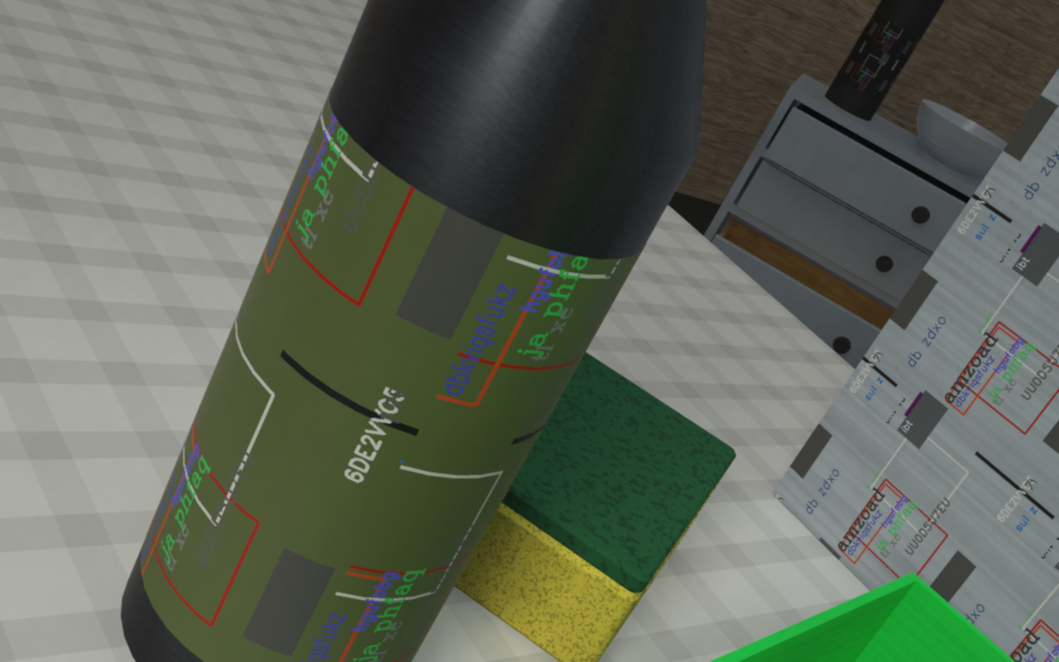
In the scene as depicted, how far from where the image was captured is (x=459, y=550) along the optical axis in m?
0.26

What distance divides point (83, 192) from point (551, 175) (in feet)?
0.92

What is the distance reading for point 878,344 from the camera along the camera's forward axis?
45.1 cm

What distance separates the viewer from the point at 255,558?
0.25 metres

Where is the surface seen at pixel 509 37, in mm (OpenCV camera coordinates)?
(-3, -48, 204)

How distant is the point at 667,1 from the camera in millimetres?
211

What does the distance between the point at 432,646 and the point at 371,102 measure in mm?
159

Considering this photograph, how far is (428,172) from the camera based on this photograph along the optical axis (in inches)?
8.33

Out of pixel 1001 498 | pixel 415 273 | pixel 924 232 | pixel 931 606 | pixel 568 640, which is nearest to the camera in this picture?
pixel 415 273

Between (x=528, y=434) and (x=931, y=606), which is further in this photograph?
(x=931, y=606)

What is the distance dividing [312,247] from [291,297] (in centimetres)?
1.1

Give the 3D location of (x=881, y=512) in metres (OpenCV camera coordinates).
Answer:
(0.128, 0.066, 0.448)

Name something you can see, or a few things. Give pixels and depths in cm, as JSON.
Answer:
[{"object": "sponge", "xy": [593, 514], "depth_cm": 33.5}]

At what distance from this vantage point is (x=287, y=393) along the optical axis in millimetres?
235

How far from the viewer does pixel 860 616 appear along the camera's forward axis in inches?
11.44

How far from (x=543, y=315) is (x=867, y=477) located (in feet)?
0.86

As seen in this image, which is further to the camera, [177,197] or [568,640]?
[177,197]

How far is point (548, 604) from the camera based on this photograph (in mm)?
331
